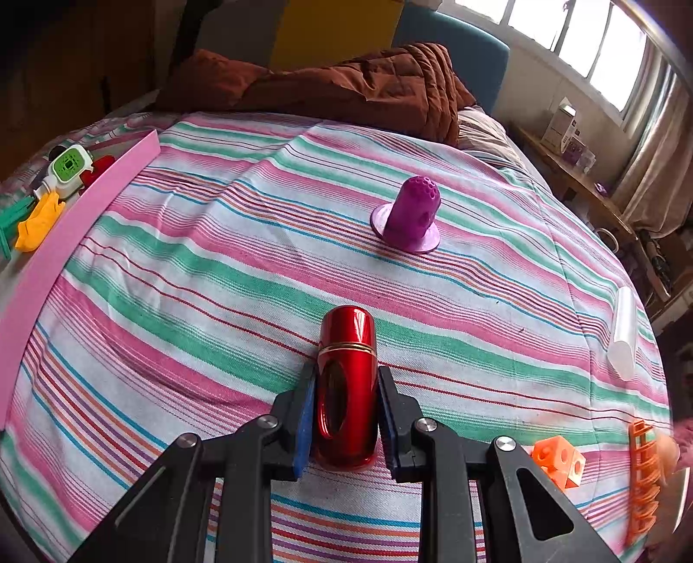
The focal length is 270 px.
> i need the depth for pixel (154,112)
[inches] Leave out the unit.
11.4
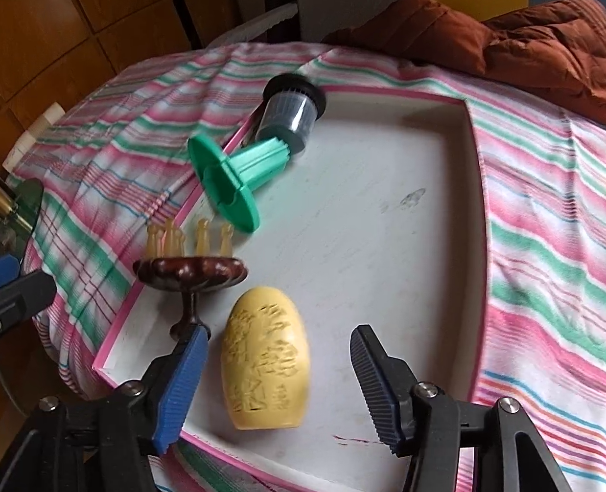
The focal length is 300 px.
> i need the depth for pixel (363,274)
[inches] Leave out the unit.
6.9
